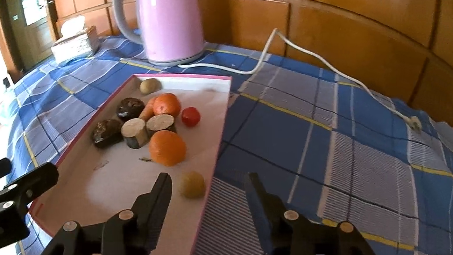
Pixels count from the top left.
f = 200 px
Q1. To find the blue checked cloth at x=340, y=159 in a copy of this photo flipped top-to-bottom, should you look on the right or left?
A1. right

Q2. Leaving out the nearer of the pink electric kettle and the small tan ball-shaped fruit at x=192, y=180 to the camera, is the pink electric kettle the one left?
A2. yes

